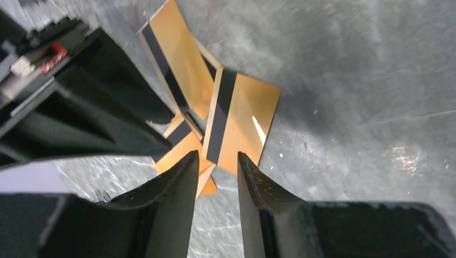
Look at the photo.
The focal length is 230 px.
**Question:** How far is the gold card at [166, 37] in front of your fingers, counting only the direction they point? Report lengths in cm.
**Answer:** 11.1

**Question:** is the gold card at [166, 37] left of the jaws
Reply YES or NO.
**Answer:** YES

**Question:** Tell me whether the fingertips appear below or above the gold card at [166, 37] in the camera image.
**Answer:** below

